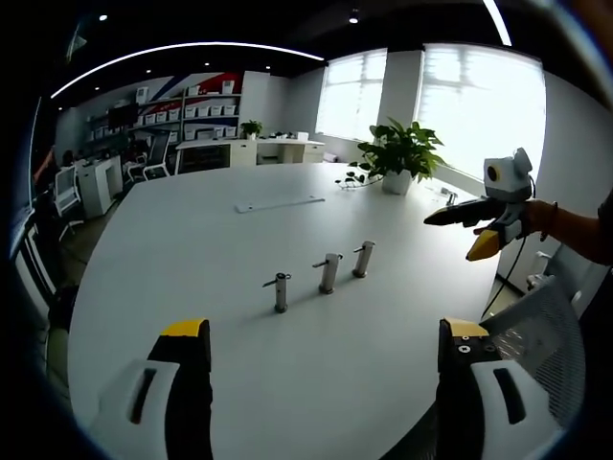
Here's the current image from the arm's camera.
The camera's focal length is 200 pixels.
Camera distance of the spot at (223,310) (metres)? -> 0.25 meters
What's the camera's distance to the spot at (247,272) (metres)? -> 0.33 meters
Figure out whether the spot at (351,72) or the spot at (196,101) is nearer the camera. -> the spot at (351,72)
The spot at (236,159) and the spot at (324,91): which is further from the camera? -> the spot at (324,91)
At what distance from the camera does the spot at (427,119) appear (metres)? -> 2.10 meters
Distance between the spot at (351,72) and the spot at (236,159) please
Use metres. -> 2.76 meters
